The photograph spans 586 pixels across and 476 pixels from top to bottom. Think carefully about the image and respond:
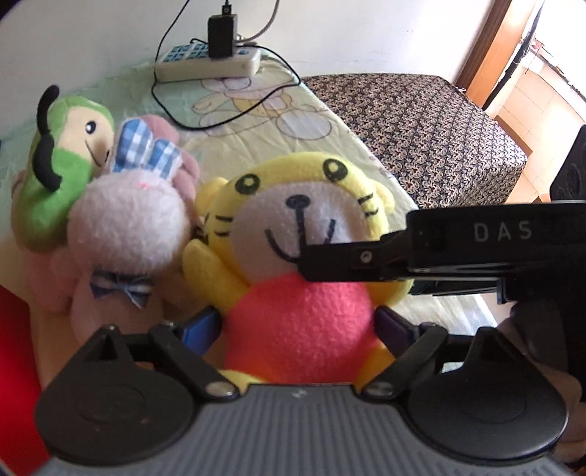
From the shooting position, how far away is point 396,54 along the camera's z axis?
65.8 centimetres

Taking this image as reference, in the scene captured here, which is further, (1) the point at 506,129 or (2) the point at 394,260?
(1) the point at 506,129

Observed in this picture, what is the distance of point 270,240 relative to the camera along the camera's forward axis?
13.9 cm

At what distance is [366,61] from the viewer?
2.119 ft

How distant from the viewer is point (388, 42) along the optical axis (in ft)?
1.983

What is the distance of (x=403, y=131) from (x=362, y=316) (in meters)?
0.542

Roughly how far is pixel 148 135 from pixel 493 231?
0.209 m

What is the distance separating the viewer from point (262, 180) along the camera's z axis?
150 millimetres

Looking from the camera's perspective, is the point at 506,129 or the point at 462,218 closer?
the point at 462,218

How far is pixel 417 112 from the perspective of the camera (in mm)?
612

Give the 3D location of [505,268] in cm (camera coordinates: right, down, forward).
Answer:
(6.7, 0.8, 7.1)

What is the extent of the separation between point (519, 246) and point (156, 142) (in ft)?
0.733

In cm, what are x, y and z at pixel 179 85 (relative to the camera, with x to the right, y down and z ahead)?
(-18.5, -23.6, 32.8)

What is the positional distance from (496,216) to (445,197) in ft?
1.509

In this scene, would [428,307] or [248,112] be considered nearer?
[428,307]

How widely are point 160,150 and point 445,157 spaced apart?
1.881 feet

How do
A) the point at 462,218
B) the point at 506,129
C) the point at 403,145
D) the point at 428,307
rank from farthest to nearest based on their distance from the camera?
the point at 506,129 → the point at 403,145 → the point at 428,307 → the point at 462,218

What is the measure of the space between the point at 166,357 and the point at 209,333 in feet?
0.171

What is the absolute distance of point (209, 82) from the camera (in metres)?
0.337

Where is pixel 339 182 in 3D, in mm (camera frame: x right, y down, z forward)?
(21, -35, 155)

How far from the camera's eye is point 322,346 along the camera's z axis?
12.2 cm

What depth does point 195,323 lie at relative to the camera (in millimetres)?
110

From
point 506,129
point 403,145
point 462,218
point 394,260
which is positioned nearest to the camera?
point 462,218
